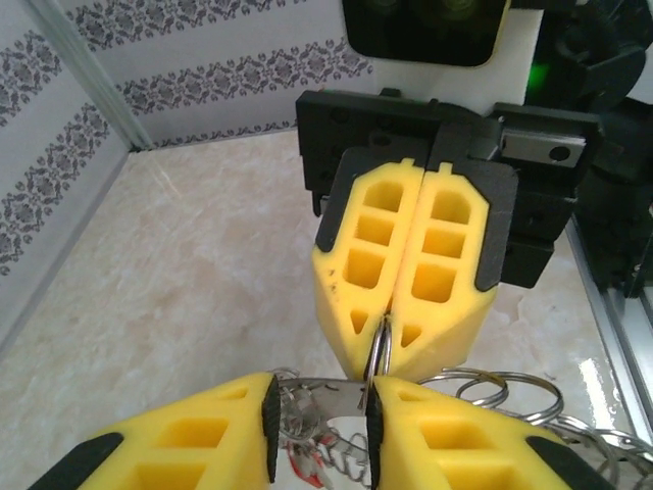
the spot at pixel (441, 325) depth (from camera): 4.0 inches
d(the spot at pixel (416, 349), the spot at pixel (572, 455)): 1.7 inches
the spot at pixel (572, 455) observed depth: 2.4 inches
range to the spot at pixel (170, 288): 21.0 inches
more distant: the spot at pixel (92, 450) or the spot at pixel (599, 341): the spot at pixel (599, 341)
